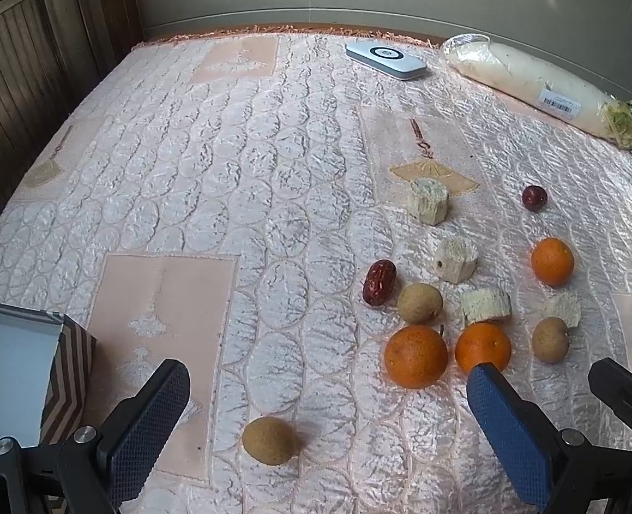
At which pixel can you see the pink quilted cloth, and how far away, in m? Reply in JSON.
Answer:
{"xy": [278, 164], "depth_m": 0.259}

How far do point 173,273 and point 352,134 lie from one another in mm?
191

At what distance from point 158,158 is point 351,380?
0.241 m

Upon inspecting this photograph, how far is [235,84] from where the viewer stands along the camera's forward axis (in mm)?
338

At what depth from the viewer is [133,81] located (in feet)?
1.199

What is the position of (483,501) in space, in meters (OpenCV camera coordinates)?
(0.089, 0.130, 0.127)

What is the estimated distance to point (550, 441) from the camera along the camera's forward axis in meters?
0.058

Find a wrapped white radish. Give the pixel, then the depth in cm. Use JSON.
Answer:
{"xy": [545, 88], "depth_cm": 31.1}

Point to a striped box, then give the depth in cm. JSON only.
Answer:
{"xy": [71, 355], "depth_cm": 14.3}

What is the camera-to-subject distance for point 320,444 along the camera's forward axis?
0.490ft

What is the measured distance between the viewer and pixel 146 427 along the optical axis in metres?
0.076

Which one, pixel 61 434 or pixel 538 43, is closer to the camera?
pixel 61 434

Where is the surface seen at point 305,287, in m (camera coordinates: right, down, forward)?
(-0.006, 0.018, 0.198)

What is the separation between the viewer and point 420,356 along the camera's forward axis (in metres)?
0.149

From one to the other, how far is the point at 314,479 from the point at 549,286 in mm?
205

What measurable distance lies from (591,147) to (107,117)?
609mm

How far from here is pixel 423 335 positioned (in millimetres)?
153

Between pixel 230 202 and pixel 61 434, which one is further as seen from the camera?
pixel 230 202

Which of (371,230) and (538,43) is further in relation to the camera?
(538,43)

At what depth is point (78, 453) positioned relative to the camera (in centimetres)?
5.4
